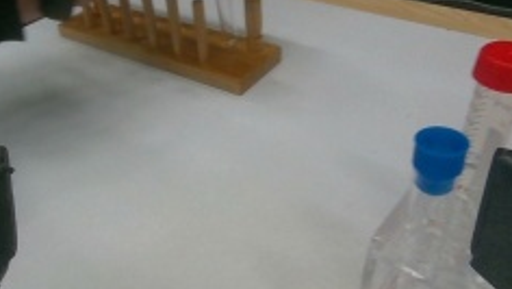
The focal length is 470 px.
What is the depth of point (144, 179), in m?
0.326
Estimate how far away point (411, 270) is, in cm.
17.0
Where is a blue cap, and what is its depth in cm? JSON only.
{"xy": [443, 144], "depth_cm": 15.1}
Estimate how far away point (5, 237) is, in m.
0.084
